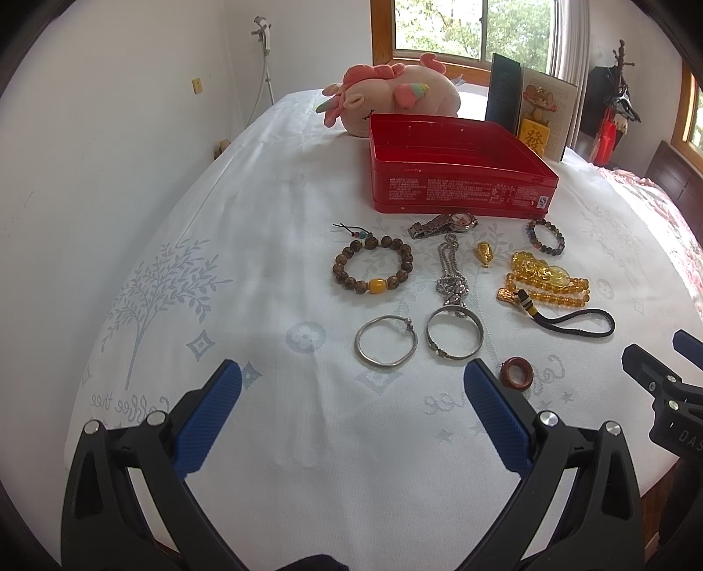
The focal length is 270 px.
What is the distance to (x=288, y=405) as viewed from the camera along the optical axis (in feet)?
0.60

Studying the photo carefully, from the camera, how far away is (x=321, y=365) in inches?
7.93

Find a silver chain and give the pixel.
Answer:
(453,272)

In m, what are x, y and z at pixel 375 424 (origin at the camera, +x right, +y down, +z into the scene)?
(0.016, 0.093, 0.169)

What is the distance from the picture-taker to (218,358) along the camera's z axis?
8.27 inches

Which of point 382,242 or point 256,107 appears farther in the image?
point 256,107

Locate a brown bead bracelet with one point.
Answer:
(374,270)

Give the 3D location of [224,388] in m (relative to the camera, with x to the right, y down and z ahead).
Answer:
(-0.050, 0.039, 0.092)

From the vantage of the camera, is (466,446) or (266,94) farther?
(266,94)

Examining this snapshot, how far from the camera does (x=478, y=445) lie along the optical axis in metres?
0.15

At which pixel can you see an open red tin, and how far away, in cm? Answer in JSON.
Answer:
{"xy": [462, 176], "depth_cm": 26.9}

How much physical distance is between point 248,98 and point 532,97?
68.45 inches

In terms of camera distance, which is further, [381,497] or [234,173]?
[234,173]

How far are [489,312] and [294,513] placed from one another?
0.736 ft

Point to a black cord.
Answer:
(553, 320)

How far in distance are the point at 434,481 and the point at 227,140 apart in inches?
71.41

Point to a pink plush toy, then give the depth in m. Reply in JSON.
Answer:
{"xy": [391, 99], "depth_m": 0.419}

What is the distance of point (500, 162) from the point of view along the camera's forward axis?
40.3cm

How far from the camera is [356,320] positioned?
0.741ft

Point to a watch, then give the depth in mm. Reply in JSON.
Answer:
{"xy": [444, 224], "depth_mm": 280}

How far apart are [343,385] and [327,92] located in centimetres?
53.9

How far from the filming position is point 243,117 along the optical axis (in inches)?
58.43

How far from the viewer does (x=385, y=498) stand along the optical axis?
0.442 feet
